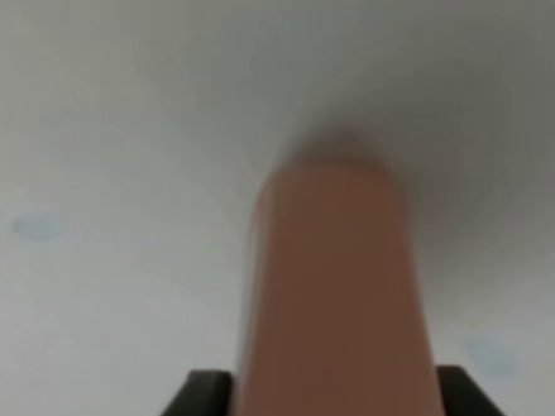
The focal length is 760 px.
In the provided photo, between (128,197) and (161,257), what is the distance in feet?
0.05

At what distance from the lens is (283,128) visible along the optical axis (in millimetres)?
153

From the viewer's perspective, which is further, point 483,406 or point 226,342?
point 226,342

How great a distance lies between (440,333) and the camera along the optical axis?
0.17 m

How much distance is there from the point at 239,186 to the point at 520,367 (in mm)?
75

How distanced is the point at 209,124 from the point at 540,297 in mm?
79

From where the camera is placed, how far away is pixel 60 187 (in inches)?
6.47

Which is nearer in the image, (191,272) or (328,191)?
(328,191)

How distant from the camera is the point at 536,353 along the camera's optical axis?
0.17 metres

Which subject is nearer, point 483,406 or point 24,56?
point 483,406

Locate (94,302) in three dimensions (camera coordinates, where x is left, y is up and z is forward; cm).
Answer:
(4.2, -2.2, 17.6)

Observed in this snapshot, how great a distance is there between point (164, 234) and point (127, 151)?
2.0cm

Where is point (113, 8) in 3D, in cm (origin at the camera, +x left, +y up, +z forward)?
(3.1, 3.8, 14.7)

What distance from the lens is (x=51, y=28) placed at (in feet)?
0.49

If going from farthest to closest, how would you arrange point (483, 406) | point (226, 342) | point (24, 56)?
1. point (226, 342)
2. point (24, 56)
3. point (483, 406)

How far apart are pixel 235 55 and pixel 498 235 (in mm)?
65

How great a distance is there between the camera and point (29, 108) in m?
0.16

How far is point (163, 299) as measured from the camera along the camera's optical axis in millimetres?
173

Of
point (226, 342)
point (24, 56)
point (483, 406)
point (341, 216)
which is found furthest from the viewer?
point (226, 342)

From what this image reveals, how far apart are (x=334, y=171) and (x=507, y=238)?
40 mm

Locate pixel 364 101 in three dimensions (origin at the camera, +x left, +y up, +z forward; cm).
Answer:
(-1.7, 2.1, 14.9)

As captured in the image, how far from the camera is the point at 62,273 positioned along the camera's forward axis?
0.17m

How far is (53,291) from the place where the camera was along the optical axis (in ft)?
0.58
